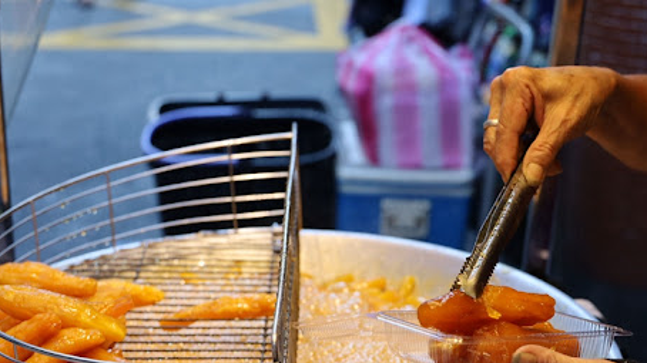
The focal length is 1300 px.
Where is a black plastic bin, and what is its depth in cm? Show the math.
Pixel: (235, 125)
Edge pixels: (143, 150), (335, 157)
Size in the image = √((335 − 143)² + (157 − 150)²) = 192 px
True size ≈ 33.8 cm
Depth = focal length × true size / size in the image = 1300 × 33.8 / 192 = 228.9 cm
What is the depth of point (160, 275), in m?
1.366
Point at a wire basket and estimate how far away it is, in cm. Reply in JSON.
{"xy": [150, 350], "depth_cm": 121.0}
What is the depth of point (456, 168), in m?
2.382
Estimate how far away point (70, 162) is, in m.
3.221
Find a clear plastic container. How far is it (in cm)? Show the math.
Pixel: (492, 348)
Edge pixels: (389, 345), (629, 333)
Size in the image = √((629 − 389)² + (345 − 333)²) = 240 px
True size ≈ 19.5 cm
Depth = focal length × true size / size in the image = 1300 × 19.5 / 240 = 105.6 cm
